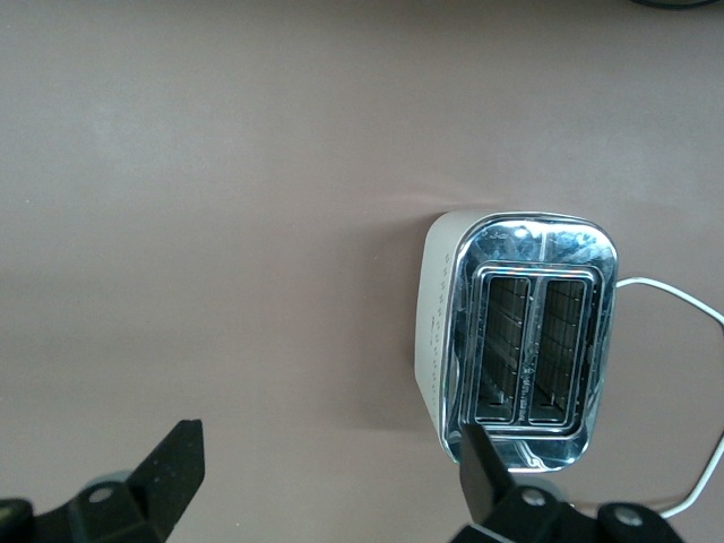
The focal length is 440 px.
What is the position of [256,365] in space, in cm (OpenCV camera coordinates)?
(-14.3, 12.2, 57.6)

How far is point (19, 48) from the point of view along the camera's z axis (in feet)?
1.65

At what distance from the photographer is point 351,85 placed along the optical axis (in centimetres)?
52.5

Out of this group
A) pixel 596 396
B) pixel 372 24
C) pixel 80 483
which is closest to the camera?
pixel 596 396

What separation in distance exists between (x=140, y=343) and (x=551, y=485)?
0.60m

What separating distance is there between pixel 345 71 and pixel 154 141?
245 mm

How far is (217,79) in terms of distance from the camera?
0.52m

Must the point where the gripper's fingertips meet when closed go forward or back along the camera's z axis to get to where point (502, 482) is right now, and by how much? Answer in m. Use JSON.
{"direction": "back", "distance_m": 0.050}

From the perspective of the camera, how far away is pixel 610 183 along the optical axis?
55.9 centimetres

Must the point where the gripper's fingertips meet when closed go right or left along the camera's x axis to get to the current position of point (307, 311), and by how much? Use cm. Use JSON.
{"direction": "left", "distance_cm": 6.4}

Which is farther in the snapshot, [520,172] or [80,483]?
[80,483]

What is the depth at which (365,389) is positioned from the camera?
23.16 inches

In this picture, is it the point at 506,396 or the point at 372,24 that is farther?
the point at 372,24

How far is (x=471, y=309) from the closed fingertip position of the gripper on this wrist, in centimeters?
25.3

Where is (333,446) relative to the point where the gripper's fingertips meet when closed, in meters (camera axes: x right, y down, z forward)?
(-0.033, 0.178, 0.436)

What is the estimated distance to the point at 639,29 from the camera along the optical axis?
531 millimetres

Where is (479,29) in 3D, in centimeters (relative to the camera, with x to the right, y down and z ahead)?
(13.7, -29.3, 52.2)

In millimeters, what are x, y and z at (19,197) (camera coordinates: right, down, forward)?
(-420, -93, 527)

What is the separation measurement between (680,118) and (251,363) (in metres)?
0.63

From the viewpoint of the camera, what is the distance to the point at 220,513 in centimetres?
60.7

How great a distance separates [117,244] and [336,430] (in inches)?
14.64

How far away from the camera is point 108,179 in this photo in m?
0.53

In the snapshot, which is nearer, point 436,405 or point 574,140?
point 436,405

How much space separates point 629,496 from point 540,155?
51.0cm

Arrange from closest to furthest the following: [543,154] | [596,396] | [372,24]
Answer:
[596,396]
[372,24]
[543,154]

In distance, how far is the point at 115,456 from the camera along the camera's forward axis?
58.6 cm

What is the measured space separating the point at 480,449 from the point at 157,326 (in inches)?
20.70
